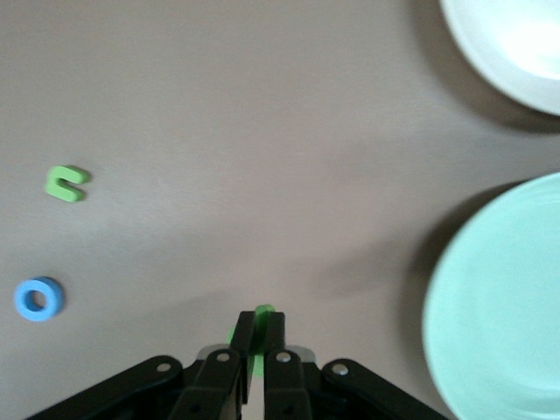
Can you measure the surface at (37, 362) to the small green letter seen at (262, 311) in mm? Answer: ~223 millimeters
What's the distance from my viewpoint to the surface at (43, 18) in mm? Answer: ~238 millimeters
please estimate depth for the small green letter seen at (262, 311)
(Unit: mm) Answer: ~162 millimeters
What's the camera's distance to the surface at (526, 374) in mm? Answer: ~240 millimeters
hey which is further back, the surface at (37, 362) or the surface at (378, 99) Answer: the surface at (37, 362)
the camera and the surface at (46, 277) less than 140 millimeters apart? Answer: no
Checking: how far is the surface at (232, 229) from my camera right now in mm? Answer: ~246 millimeters
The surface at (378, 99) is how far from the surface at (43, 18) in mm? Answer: ~242 millimeters
